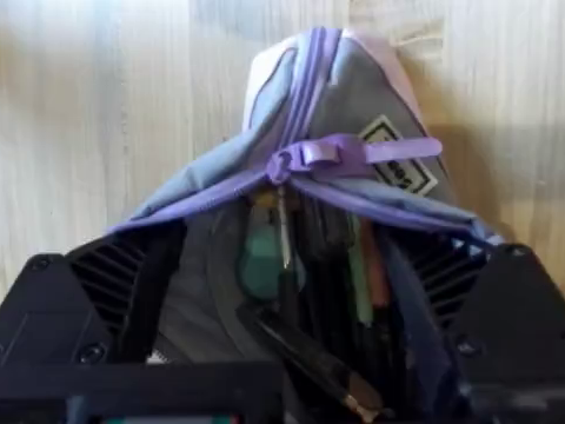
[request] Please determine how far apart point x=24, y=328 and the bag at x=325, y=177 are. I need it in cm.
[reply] Roughly 12.2 centimetres in a straight line.
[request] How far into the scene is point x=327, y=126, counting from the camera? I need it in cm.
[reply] The depth is 19.2 centimetres.
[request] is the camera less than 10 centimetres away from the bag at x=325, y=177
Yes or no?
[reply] no
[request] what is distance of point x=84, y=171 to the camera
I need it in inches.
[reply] Roughly 11.2 inches.
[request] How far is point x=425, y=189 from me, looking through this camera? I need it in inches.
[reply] The depth is 7.4 inches.
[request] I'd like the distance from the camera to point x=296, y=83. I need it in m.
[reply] I'd say 0.192 metres.
